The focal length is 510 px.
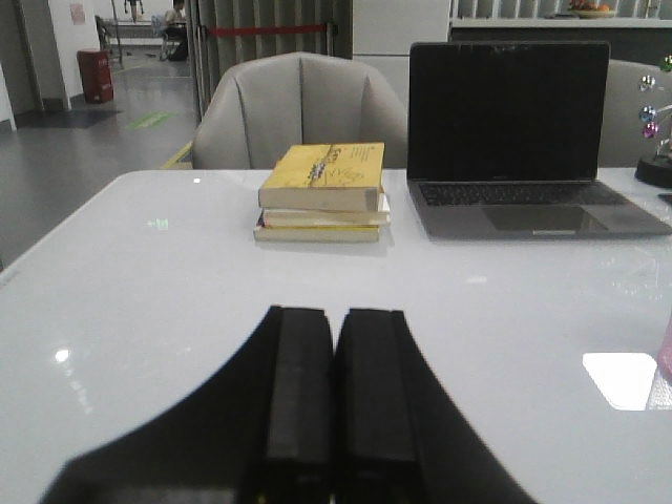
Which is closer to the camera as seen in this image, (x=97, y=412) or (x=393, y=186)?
(x=97, y=412)

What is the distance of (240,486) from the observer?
0.205ft

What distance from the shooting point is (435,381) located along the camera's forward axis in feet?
0.298

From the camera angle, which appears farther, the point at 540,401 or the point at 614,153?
the point at 614,153

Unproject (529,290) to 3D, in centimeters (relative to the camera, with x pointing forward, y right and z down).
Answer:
(51.9, 19.3, 6.2)

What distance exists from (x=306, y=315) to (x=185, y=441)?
0.045 meters

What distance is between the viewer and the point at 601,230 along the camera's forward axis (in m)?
0.636

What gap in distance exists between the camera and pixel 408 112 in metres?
0.801

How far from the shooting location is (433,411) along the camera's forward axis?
83 mm

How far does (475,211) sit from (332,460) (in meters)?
0.653

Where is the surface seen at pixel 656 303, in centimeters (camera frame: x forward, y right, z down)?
(49.5, 30.5, 7.2)

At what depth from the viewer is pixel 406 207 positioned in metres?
0.736

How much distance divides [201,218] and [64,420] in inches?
14.71

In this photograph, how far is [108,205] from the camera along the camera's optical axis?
750 mm

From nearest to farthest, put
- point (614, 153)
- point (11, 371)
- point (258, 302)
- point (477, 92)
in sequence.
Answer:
point (11, 371)
point (258, 302)
point (477, 92)
point (614, 153)

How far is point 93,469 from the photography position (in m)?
0.062

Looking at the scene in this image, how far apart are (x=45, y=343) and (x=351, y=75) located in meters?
0.875

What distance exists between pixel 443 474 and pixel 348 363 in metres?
0.028

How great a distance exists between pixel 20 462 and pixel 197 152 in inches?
30.60

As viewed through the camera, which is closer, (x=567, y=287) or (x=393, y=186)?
(x=567, y=287)

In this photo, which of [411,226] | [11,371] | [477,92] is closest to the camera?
[11,371]

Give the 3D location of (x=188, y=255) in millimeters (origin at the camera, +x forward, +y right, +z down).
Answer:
(596, -171, 31)

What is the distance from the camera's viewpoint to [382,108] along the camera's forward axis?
1109 mm
